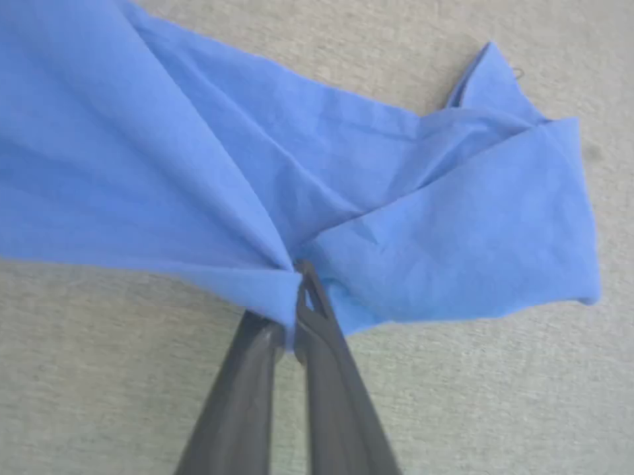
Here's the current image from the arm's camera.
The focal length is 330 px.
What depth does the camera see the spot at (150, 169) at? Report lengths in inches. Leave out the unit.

4.1

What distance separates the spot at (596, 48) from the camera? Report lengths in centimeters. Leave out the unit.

18.8

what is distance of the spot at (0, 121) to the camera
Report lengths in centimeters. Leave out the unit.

8.8

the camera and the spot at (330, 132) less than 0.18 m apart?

yep

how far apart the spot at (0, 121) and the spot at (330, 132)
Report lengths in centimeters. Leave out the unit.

11.2

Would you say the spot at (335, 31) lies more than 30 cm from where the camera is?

nope

